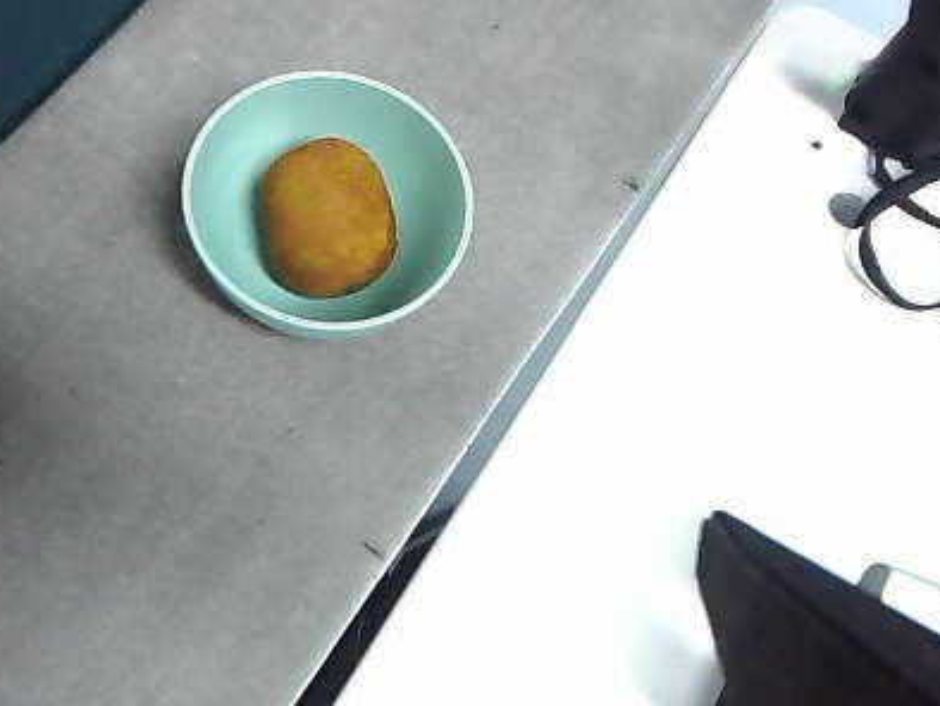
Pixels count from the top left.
**Question:** Tell me whether the teal bowl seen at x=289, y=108 is left or right of the end effector.
[A] right
[B] left
**Answer:** B

**Question:** what is distance of the teal bowl to the camera
[A] 476mm
[B] 304mm
**Answer:** A

